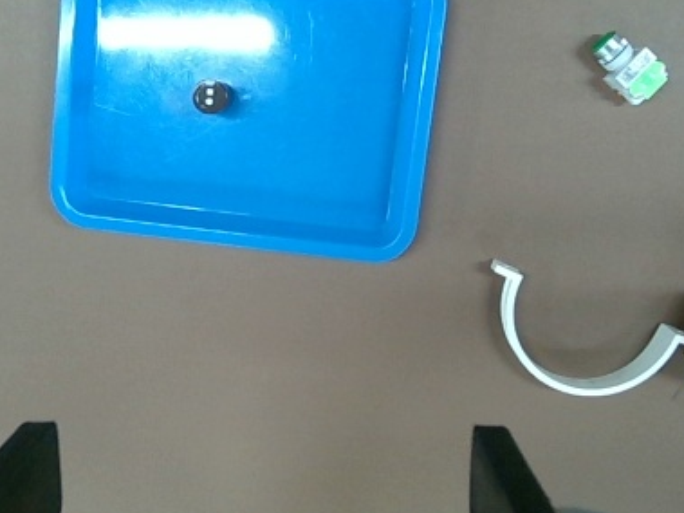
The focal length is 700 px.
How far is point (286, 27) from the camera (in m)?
0.631
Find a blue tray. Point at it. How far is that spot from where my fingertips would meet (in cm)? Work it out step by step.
Where the fingertips would meet: pixel (265, 465), depth ≈ 16.4 cm
Blue tray: pixel (313, 47), depth ≈ 63.3 cm
Forward = object depth - fingertip depth = 63.3 - 16.4 = 46.9 cm
Right of the fingertips ≈ 1.4 cm
Down from the fingertips ≈ -20.1 cm
Total distance = sqrt(forward^2 + right^2 + down^2) = sqrt(46.9^2 + 1.4^2 + (-20.1)^2) = 51.0 cm
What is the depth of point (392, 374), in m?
0.674
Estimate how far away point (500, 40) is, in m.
0.625
